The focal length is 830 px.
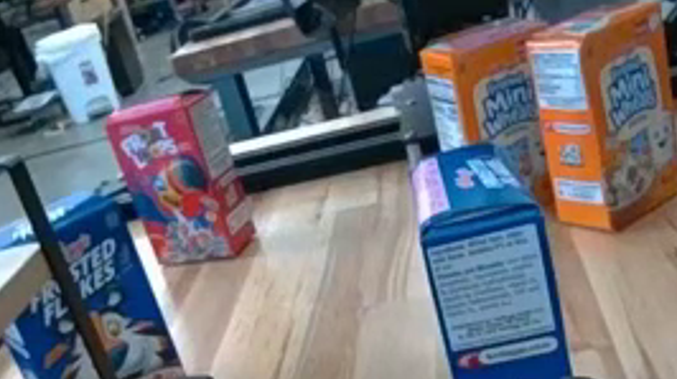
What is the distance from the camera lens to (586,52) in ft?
1.558

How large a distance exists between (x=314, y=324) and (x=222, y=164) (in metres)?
0.177

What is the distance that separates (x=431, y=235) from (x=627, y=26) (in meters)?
0.275

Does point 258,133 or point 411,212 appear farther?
point 258,133

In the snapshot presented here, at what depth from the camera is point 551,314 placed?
0.285 m

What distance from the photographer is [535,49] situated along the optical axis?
49.7 centimetres

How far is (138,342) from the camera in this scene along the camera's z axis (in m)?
0.436

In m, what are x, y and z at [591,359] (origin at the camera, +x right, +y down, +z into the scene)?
(0.122, 0.082, 0.392)

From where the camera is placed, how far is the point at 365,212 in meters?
0.649

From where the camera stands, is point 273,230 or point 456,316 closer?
point 456,316

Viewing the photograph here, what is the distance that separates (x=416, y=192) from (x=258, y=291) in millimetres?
279

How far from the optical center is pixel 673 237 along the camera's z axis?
484 millimetres

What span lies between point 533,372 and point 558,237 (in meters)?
0.242

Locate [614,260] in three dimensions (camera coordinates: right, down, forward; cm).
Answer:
(15.9, 4.2, 47.6)

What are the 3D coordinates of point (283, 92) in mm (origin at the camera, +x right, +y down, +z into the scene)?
(-141, -243, 2156)

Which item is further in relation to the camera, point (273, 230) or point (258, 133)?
point (258, 133)

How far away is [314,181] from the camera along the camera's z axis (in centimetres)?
75.6

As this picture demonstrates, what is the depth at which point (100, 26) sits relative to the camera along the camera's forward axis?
462.2cm

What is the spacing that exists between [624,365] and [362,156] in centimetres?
40.3

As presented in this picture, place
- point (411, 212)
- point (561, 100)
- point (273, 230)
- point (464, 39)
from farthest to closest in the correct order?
point (273, 230) > point (411, 212) > point (464, 39) > point (561, 100)

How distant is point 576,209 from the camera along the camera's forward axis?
1.712ft

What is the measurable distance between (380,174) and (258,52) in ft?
3.670

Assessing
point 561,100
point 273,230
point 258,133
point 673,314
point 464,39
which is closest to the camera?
point 673,314
